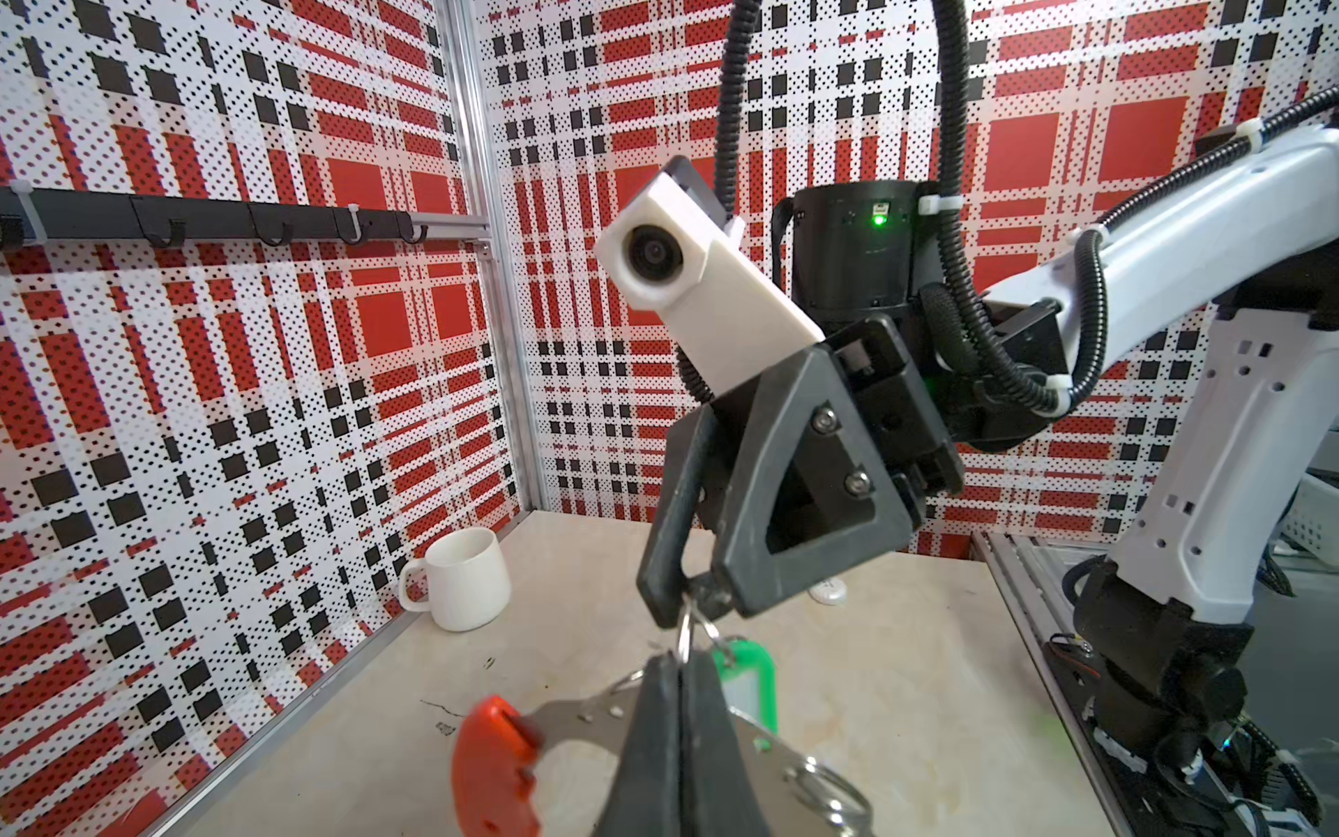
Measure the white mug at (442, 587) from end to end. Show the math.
Actual size ≈ 14.2 cm
Edges: (399, 602), (505, 566)
Apparent size = √((505 - 399)² + (602 - 566)²) = 112 px
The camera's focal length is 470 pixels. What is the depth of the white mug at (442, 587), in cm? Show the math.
Distance from the camera = focal length · actual size / apparent size = 470 · 14.2 / 112 = 59.6 cm
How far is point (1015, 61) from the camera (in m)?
0.516
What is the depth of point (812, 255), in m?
0.221
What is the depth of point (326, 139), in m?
0.519
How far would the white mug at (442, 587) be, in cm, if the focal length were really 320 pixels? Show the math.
Distance from the camera = focal length · actual size / apparent size = 320 · 14.2 / 112 = 40.6 cm
